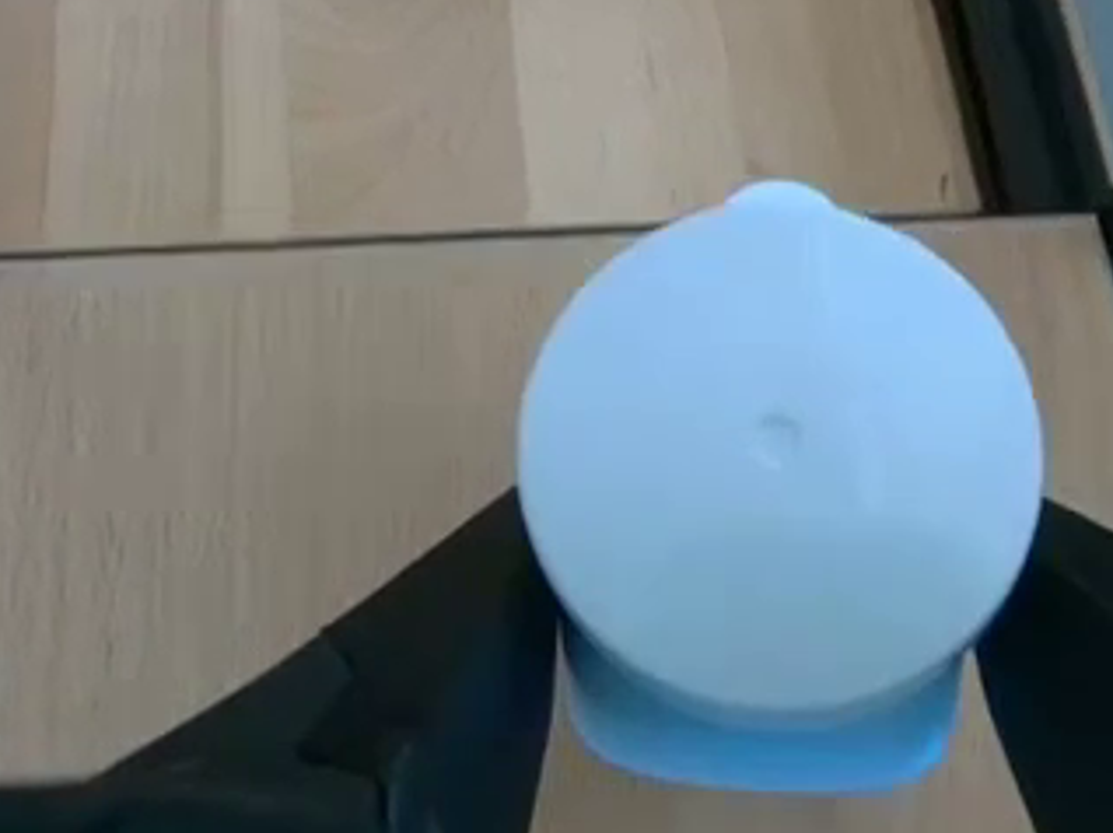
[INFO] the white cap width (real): 1.5 in
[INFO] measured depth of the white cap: 3.3 in
